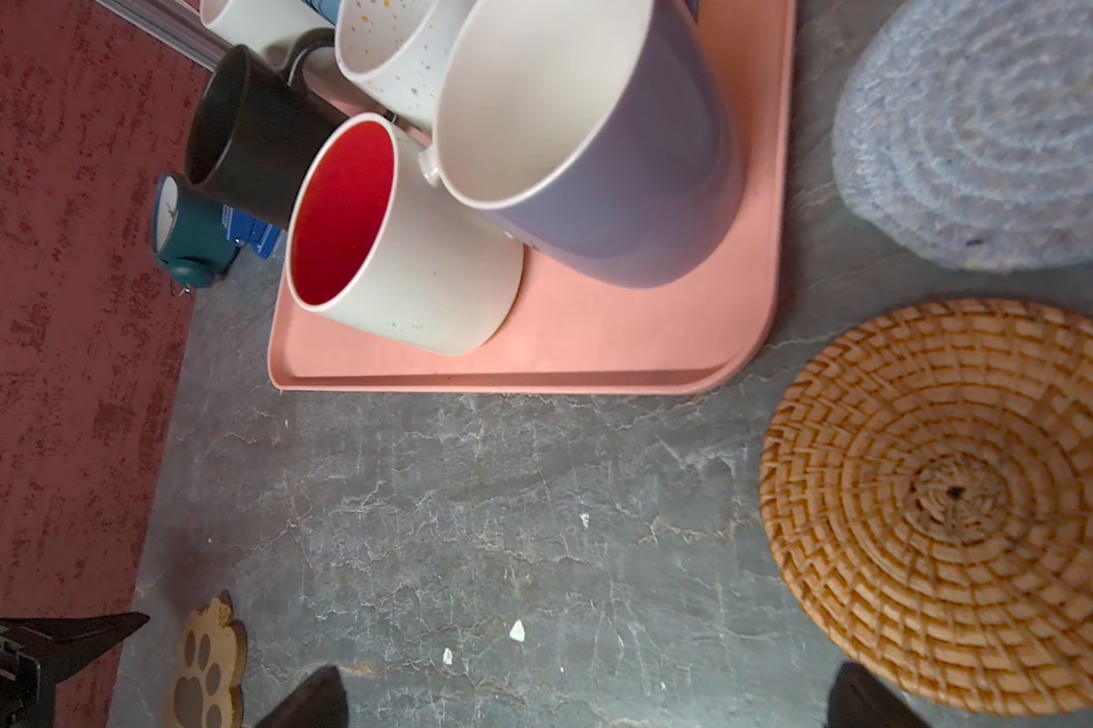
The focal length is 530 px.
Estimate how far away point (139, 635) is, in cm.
49.7
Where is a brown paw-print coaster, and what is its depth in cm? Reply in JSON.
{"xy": [203, 711], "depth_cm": 38.3}
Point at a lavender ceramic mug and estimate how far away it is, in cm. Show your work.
Location: (550, 40)
Endpoints: (463, 26), (742, 181)
Apparent size = sqrt((742 - 463)^2 + (181 - 26)^2) = 319 px
Real size ≈ 11.1 cm
Depth = focal length * real size / apparent size = 530 * 11.1 / 319 = 18.4 cm
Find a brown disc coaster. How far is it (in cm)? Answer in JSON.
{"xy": [1001, 513], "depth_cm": 14.3}
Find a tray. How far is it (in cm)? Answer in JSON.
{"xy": [586, 335], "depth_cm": 23.9}
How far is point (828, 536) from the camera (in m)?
0.166
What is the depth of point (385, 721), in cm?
27.8
